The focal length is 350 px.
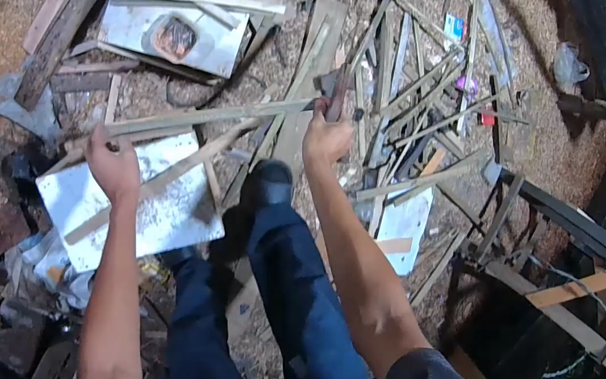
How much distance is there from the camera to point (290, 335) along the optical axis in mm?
643

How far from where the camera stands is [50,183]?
548mm

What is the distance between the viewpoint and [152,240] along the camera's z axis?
665mm

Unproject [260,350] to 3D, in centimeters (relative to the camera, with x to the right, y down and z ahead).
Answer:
(-13.8, 63.9, 127.8)

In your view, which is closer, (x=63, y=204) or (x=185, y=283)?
(x=63, y=204)

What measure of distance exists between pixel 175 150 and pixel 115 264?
321 millimetres

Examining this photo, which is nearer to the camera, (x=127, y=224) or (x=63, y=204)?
(x=127, y=224)

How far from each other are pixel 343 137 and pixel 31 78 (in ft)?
2.787

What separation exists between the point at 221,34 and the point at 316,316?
62.0 centimetres

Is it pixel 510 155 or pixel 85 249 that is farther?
pixel 510 155

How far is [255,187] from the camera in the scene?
39.65 inches

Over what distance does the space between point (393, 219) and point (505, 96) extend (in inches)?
27.36

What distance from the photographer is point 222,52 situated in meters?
0.723

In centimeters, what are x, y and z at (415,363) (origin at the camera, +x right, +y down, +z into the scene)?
(10.9, 15.4, 27.7)

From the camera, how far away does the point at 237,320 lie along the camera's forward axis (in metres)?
1.170

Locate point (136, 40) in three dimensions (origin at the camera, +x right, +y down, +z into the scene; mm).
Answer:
(-352, -325, 649)

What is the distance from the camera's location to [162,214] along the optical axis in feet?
2.149

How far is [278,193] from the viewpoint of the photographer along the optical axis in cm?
95.8

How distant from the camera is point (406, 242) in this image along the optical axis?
1.214m

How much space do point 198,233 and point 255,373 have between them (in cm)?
92.7

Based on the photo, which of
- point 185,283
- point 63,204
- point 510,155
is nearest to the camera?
point 63,204

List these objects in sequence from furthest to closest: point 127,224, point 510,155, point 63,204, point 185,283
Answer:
point 510,155 → point 185,283 → point 63,204 → point 127,224

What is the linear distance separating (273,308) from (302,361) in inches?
8.53
